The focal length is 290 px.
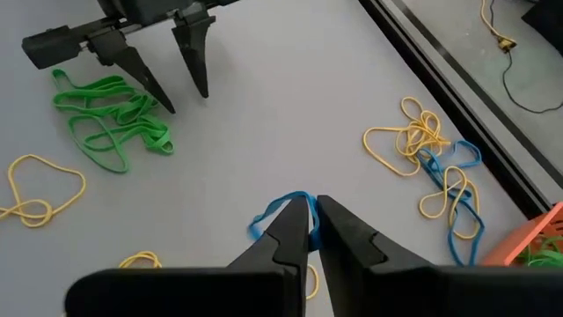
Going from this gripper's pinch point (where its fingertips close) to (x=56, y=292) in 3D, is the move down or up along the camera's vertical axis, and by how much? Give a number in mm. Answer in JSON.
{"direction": "down", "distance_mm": 85}

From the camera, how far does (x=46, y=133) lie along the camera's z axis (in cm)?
27.0

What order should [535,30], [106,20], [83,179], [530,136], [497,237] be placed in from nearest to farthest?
[106,20] → [83,179] → [497,237] → [530,136] → [535,30]

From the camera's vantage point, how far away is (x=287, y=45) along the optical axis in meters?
0.373

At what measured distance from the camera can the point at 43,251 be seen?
0.230 meters

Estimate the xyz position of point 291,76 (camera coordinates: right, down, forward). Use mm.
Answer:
(7, -103, 354)

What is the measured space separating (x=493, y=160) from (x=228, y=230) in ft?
1.053

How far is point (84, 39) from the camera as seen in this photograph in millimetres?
218

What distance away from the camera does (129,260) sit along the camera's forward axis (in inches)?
9.36

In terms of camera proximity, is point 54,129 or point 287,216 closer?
point 287,216

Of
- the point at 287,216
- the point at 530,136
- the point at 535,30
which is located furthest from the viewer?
the point at 535,30

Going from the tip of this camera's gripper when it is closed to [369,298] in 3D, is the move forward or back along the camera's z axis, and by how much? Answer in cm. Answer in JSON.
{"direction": "back", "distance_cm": 5.4}

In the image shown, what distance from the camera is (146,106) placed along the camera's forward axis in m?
0.292

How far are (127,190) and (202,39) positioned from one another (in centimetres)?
15.8

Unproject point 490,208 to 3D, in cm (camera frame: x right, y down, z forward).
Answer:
(23.4, 5.5, 32.6)

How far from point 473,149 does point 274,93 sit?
256mm

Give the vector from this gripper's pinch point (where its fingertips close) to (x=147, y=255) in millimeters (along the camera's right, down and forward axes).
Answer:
(-127, 62, 131)

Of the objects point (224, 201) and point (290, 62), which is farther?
point (290, 62)

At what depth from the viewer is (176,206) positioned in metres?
0.265

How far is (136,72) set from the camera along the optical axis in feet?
0.822

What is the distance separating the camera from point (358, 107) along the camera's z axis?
0.352 meters

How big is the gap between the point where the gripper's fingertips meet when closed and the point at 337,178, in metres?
0.203

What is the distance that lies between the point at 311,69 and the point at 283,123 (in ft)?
0.301

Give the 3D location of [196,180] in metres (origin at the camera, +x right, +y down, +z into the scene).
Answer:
(-0.087, 0.020, 0.278)

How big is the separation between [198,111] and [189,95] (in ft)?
0.076

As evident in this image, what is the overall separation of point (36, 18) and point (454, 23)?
229.3 centimetres

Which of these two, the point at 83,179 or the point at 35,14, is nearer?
the point at 83,179
